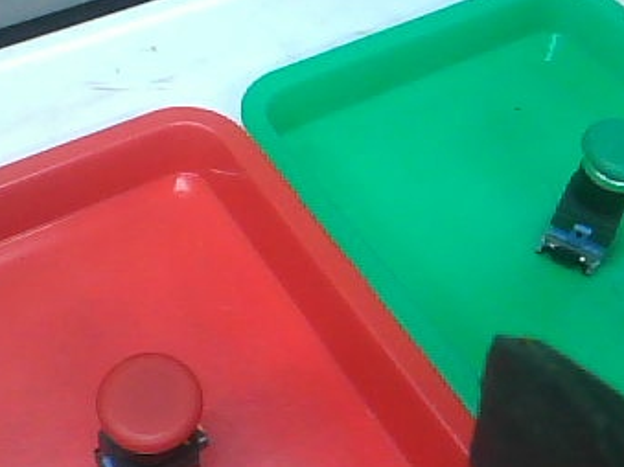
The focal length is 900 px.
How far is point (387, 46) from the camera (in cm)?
52.8
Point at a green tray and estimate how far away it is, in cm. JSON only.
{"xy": [427, 136], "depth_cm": 51.3}
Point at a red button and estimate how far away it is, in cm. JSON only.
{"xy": [150, 398], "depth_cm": 32.1}
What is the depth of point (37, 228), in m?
0.46
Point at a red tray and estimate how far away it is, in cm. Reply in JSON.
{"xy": [150, 236], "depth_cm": 46.0}
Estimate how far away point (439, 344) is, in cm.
40.1
